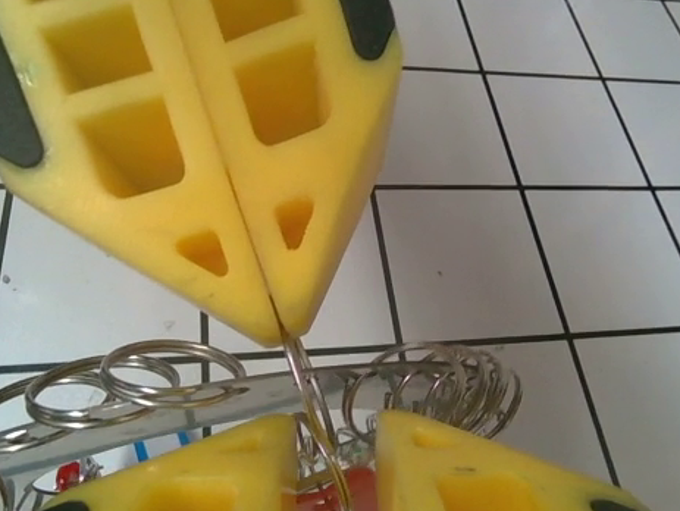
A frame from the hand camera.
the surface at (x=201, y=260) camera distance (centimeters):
7.4
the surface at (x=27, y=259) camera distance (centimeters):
28.5
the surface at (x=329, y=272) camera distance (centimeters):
7.7
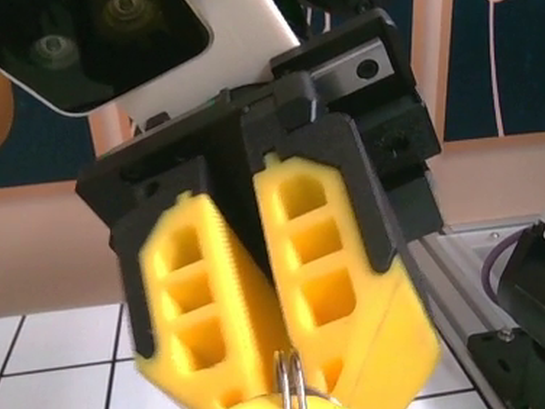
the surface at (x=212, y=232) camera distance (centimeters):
13.0
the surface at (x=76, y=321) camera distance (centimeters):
57.7
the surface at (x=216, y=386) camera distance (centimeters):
11.3
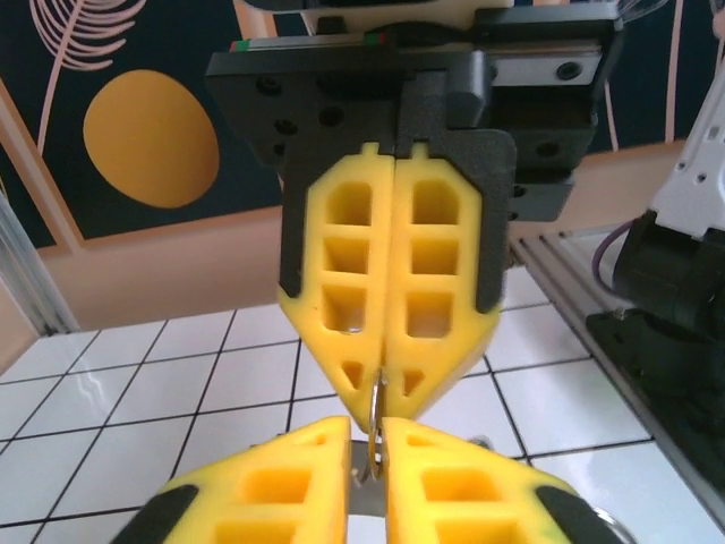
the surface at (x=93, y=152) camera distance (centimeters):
60.3
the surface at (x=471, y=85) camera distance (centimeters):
10.0
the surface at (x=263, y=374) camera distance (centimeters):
49.1
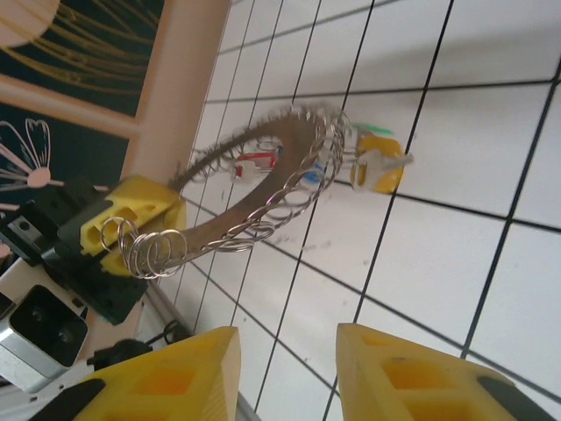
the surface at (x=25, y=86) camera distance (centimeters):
59.1
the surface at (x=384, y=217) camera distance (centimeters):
32.8
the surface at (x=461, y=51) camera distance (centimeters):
29.4
